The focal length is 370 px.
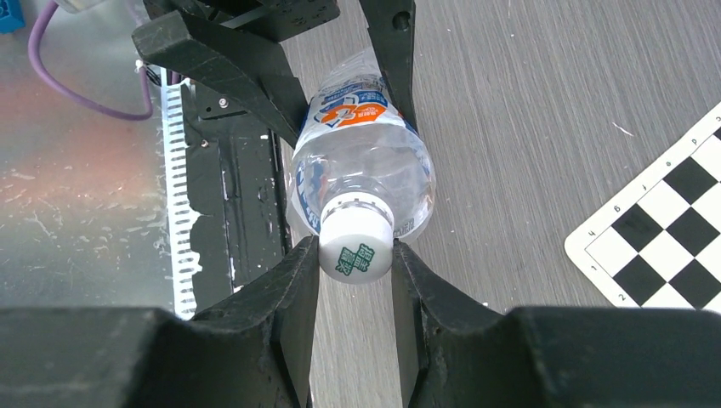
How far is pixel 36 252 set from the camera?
1.400 ft

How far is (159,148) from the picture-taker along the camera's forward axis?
43.5 cm

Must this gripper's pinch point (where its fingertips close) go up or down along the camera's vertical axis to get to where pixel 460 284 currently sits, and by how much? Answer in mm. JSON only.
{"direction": "down", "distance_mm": 65}

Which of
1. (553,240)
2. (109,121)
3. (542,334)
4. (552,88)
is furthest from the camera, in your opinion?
(109,121)

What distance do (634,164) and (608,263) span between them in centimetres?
11.0

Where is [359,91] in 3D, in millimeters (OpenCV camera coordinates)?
(-2, -57, 184)

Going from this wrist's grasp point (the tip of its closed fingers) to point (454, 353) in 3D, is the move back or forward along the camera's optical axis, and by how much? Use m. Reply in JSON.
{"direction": "back", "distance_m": 0.102}

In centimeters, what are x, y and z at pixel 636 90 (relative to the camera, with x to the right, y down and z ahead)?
(30.0, -12.6, 39.8)

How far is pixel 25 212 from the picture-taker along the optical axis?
437mm

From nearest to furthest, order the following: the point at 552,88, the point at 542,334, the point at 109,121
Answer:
the point at 542,334 → the point at 552,88 → the point at 109,121

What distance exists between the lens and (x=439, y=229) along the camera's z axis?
1.284 ft

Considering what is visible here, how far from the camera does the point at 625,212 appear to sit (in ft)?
1.234

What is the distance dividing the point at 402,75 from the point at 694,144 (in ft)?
1.291

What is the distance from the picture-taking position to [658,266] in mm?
364

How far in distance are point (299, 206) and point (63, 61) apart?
0.498m

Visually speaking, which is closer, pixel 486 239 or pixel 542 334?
pixel 542 334

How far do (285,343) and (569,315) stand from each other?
66 mm

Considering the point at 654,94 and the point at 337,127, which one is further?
the point at 654,94

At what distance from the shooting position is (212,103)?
0.434 metres

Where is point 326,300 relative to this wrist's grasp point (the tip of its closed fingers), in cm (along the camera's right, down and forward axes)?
(-3.5, 8.4, 23.9)

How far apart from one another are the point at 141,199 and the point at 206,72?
347 millimetres

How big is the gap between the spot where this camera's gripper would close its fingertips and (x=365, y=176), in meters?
0.029

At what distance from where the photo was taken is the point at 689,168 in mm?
378

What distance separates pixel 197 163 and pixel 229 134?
50 millimetres

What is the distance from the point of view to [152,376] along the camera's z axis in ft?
0.128

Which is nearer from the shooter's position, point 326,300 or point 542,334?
point 542,334

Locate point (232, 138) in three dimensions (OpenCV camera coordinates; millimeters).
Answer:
(-152, -79, 429)
